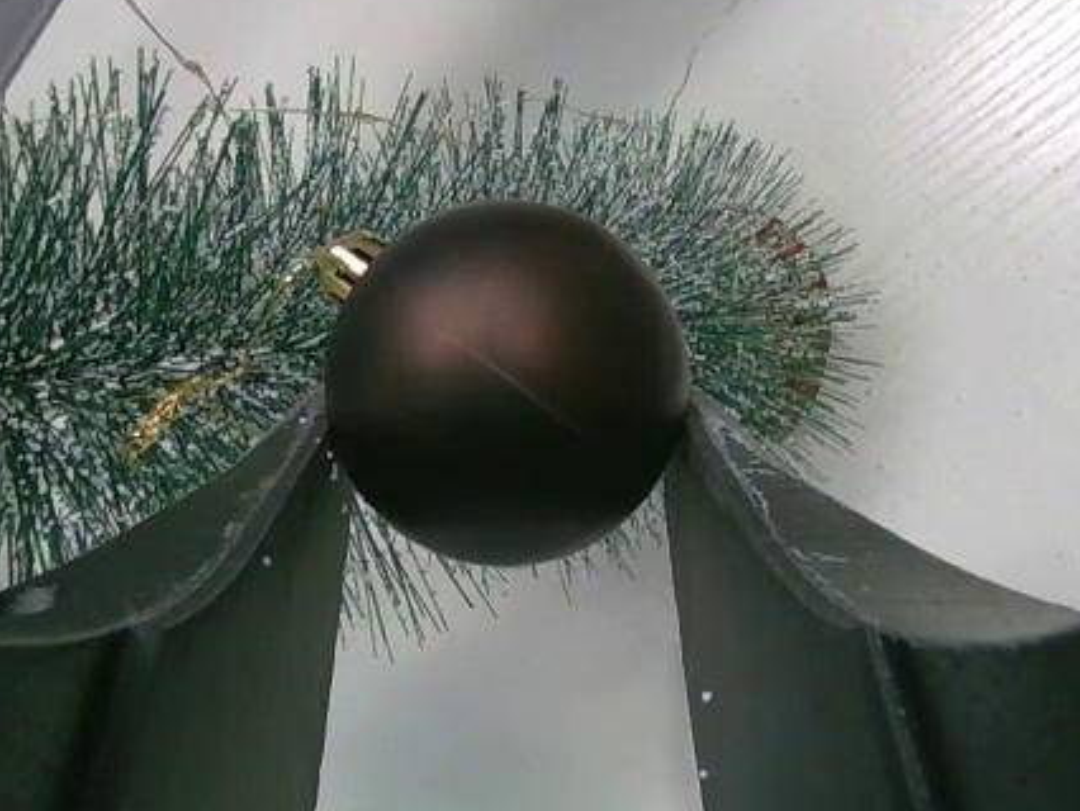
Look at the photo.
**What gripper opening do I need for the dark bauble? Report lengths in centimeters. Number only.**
4.7

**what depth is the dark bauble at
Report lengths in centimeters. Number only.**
11.9

